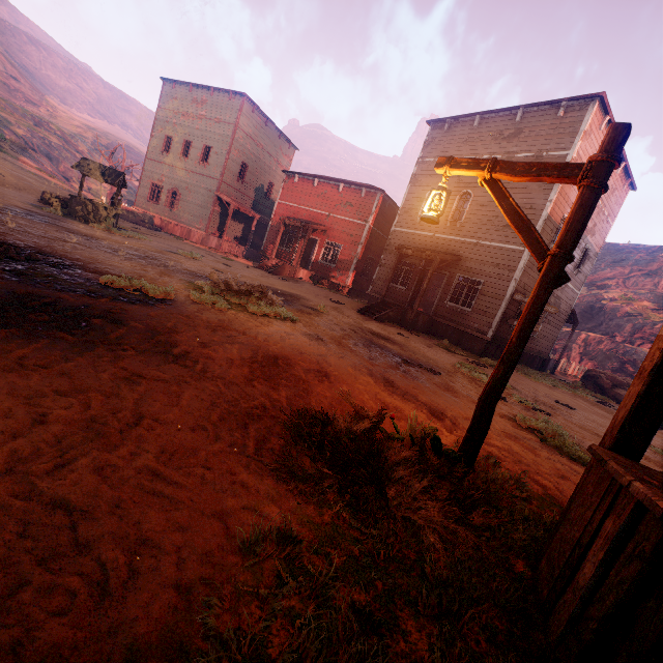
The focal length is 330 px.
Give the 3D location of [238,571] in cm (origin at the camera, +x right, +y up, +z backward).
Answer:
(-43, -110, -152)

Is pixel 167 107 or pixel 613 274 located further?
pixel 613 274

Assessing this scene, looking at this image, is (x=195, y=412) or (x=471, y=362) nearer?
(x=195, y=412)

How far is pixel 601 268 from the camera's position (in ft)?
147

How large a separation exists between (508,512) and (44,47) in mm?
117734

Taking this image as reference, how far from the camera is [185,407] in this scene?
8.93ft

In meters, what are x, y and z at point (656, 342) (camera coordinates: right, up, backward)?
(1.94, -0.06, -1.98)

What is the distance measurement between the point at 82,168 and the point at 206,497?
1597 cm

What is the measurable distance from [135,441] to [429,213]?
11.6 ft

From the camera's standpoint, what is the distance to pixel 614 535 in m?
1.59

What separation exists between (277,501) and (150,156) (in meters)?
32.6

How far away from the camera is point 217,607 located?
134 cm

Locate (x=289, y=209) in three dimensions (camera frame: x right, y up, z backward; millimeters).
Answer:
(-3043, 8830, -24047)

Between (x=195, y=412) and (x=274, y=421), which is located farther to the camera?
(x=274, y=421)

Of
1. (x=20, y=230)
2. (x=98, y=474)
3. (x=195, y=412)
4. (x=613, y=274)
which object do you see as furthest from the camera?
(x=613, y=274)

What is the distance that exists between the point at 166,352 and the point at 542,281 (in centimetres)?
384

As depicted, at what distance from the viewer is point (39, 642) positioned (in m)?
1.06

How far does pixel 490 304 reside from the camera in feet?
48.4

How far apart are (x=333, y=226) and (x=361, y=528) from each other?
71.3ft

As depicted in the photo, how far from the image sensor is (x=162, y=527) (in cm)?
160

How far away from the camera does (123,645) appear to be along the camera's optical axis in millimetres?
1134

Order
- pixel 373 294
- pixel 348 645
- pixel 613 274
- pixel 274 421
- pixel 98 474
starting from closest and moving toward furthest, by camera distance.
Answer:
1. pixel 348 645
2. pixel 98 474
3. pixel 274 421
4. pixel 373 294
5. pixel 613 274

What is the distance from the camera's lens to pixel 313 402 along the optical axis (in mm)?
3748
